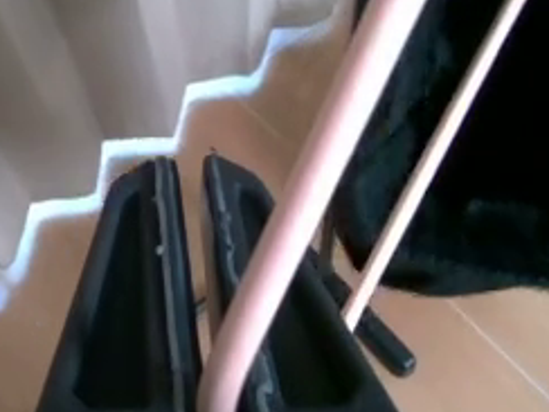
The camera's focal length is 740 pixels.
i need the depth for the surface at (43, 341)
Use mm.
1229

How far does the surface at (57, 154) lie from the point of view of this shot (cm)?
114.2

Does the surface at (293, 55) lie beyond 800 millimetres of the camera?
Yes.

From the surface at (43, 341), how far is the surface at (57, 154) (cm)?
33.7

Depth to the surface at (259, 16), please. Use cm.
126.0

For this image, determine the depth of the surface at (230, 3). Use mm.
1164

